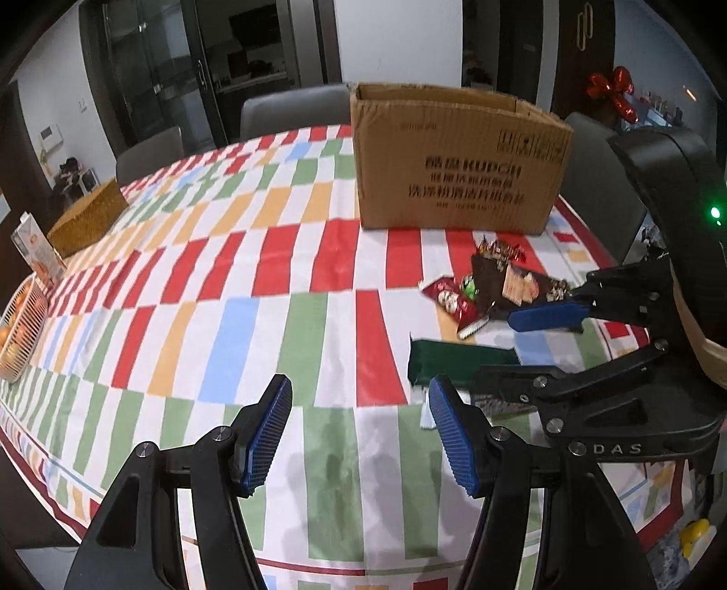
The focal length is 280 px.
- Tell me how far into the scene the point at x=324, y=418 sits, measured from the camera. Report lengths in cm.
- About 19.1 centimeters.
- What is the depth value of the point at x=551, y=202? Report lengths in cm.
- About 25.1 centimeters.
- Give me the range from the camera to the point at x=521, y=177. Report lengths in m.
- About 0.233 meters.
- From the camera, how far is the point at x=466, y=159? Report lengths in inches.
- About 9.0 inches.
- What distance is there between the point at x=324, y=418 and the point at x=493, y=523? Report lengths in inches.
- About 6.4 inches.
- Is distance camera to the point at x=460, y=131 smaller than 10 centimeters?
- No.
